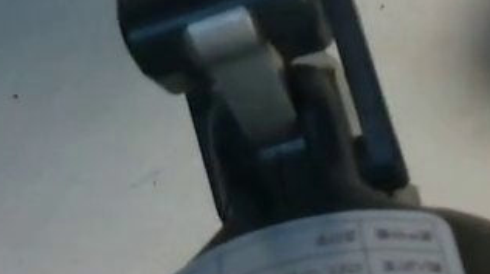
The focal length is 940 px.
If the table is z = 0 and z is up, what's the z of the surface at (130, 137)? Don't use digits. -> zero centimetres
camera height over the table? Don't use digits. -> twenty-six centimetres
